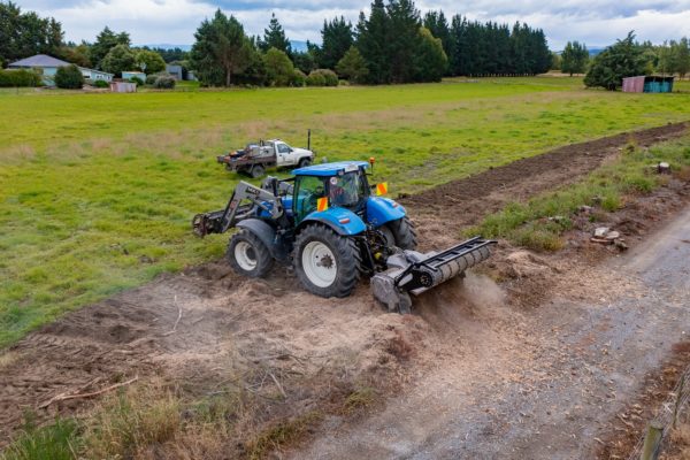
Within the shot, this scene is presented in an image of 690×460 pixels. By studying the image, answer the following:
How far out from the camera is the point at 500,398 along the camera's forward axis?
6.79m

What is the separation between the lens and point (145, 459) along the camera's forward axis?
5691mm

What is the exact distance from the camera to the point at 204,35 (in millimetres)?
74500

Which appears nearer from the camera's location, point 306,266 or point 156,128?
point 306,266

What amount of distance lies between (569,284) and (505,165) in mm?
12518

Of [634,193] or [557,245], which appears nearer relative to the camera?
[557,245]

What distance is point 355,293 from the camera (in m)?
9.40

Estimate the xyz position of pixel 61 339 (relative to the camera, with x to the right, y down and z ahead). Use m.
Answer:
(-4.21, 1.63, 8.49)

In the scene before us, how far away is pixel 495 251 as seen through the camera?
11625mm

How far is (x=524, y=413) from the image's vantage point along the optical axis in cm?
650

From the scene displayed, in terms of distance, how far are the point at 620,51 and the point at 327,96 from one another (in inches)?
1342

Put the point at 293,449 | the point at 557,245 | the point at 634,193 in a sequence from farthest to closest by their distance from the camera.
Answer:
the point at 634,193 → the point at 557,245 → the point at 293,449

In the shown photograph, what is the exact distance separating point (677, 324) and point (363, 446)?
18.4ft

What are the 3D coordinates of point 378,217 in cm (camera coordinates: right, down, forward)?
(60, -21, 1005)

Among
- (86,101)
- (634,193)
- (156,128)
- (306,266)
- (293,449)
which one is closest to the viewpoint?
(293,449)

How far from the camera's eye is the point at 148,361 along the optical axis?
7629 mm

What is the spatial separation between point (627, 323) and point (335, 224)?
471 cm

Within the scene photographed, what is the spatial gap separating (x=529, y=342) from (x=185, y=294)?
5806 mm

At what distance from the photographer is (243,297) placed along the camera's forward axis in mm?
9648

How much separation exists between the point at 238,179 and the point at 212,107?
97.7ft

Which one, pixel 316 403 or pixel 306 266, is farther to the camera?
pixel 306 266

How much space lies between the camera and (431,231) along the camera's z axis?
1330cm

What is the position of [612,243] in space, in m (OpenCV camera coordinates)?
(5.63, 0.28, 12.03)
